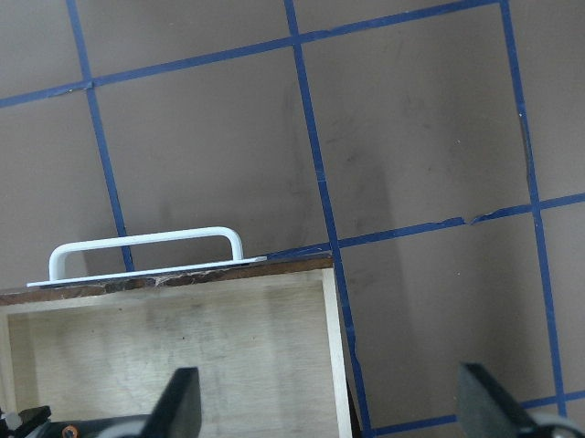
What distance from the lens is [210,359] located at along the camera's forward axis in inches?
15.50

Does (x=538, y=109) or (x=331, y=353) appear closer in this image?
(x=331, y=353)

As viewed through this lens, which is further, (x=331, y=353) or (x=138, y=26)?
(x=138, y=26)

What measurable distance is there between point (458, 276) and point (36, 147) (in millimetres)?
523

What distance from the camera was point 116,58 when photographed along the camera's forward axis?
48.7cm

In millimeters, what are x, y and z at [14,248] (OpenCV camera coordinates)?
(-341, 39, 506)

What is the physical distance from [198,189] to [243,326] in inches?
7.20

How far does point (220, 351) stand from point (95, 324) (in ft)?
0.397

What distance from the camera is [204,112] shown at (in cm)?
49.1

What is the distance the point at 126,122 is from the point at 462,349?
19.03 inches

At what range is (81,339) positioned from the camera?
1.296ft

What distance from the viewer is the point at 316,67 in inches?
19.10

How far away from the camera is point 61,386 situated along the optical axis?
15.46 inches

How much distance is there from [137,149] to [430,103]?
34.4 cm

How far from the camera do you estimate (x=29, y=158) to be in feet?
1.630

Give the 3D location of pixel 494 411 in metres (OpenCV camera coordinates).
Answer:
(0.055, 0.055, 0.117)

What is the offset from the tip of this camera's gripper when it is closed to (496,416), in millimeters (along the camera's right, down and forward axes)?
(44, -4, -43)

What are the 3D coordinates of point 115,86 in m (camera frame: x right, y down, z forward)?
(-0.211, -0.151, 0.489)

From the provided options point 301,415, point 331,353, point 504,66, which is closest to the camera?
point 331,353

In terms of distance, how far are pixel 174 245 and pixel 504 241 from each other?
1.285 feet

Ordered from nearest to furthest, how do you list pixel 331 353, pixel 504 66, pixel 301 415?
pixel 331 353
pixel 301 415
pixel 504 66

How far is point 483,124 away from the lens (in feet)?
1.603

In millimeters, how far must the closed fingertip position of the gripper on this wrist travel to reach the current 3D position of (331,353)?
208

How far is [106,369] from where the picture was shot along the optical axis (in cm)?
39.5

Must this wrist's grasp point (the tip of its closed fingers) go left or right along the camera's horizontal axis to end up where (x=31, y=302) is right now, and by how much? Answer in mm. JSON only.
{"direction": "left", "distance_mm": 223}

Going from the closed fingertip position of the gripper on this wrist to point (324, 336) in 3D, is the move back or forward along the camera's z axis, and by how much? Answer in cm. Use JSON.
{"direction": "forward", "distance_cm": 23.3}

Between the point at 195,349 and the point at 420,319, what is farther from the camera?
the point at 420,319
